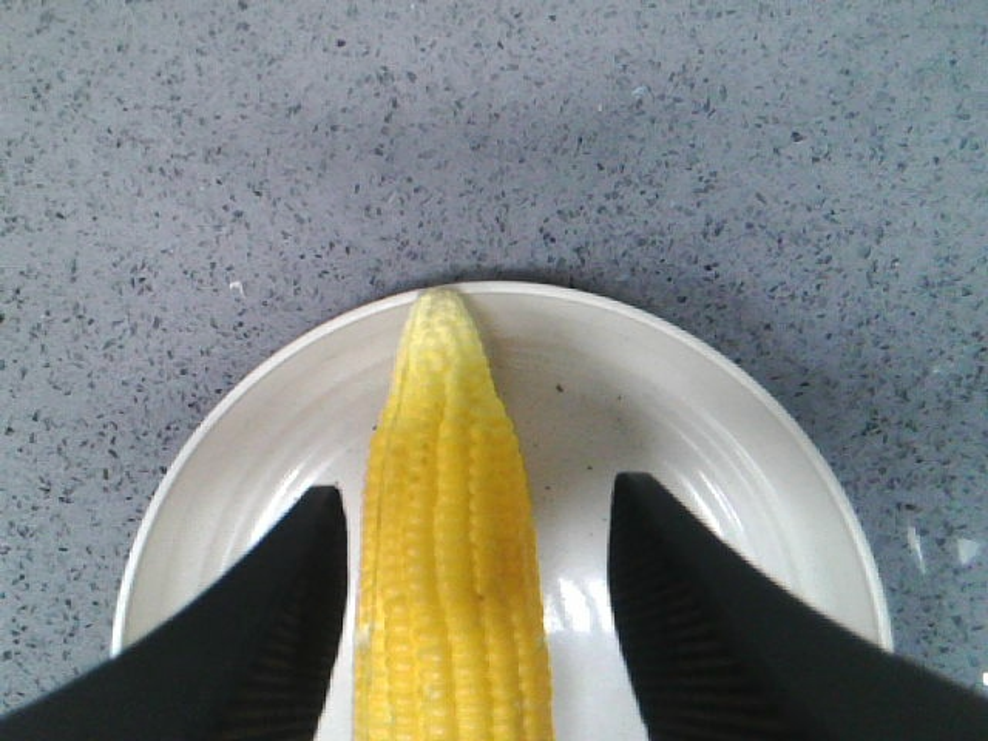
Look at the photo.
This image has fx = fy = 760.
Query: Right or left: which way to slide the gripper toward the cream plate located at 609,389?
Result: Right
Query: What's the range from the camera to the cream plate located at 609,389 in mm?
Result: About 213 mm
Query: Estimate how far from the lens the corn located at 451,636 is. In mm, please.
Result: About 153 mm
Query: Which way and how far, horizontally and vertically, to line the fingers up with the corn located at 451,636 in mm?
Result: 5 mm to the left; 39 mm down
